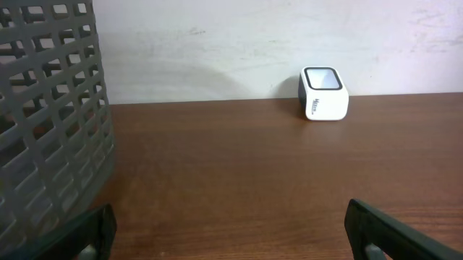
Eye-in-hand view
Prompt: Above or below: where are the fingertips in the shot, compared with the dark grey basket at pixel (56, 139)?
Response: below

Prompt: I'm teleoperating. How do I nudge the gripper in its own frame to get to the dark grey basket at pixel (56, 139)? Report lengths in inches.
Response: left by 6.8 inches, down by 1.5 inches, forward by 5.2 inches

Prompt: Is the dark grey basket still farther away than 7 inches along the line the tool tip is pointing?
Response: no

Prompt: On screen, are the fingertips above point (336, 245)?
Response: yes

